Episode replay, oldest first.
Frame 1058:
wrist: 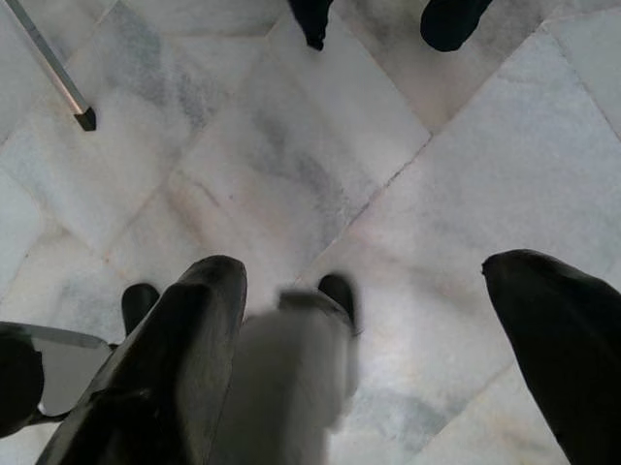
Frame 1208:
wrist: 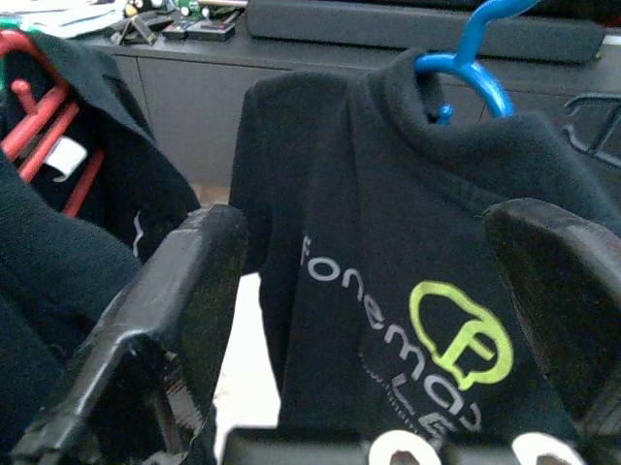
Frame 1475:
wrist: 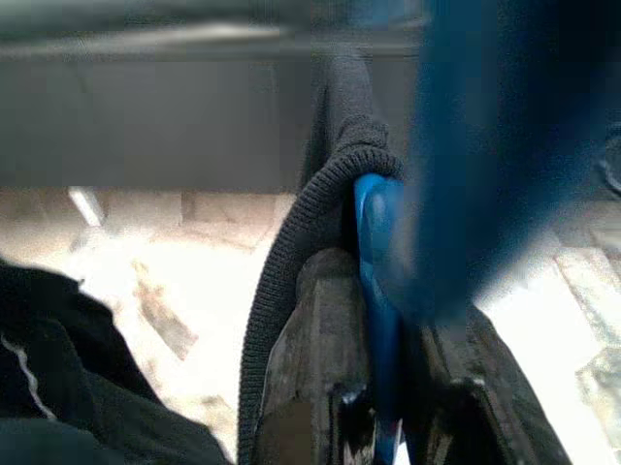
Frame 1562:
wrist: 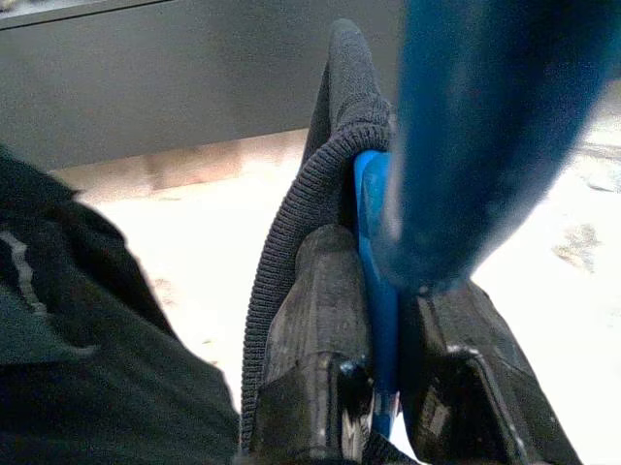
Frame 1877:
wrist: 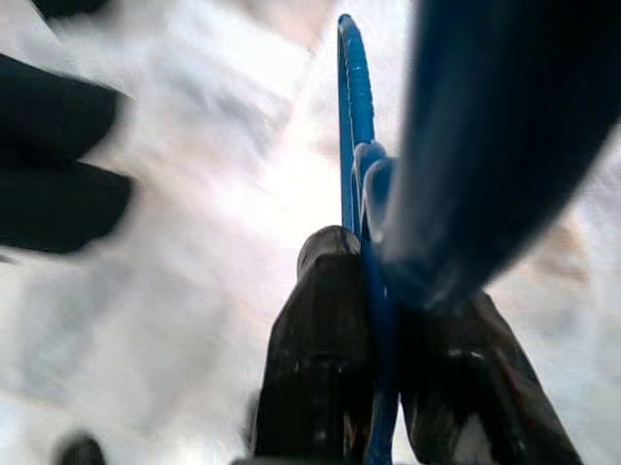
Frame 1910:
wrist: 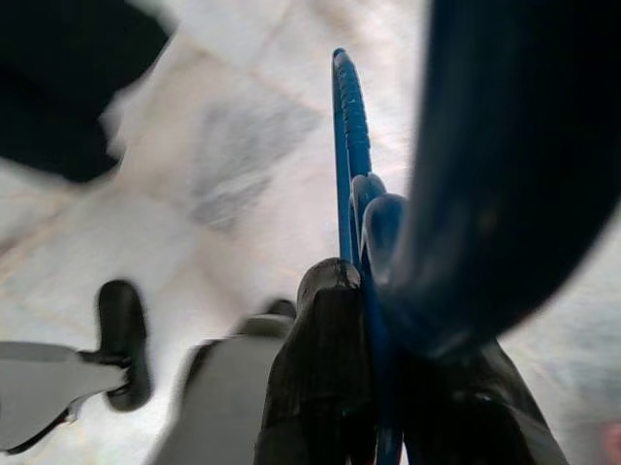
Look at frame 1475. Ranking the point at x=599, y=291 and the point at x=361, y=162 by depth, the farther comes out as the point at x=599, y=291.
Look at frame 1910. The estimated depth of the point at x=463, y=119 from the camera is 6.8 centimeters.
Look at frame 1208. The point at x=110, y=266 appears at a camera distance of 20.3 centimeters.
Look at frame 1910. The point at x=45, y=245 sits 60.2 centimeters from the camera.
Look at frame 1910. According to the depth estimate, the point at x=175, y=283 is 61.5 centimeters from the camera.
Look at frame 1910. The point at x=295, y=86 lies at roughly 64.9 centimeters from the camera.
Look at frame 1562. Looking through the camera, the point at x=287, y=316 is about 6.4 centimeters away.
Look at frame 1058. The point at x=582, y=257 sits 59.0 centimeters from the camera.
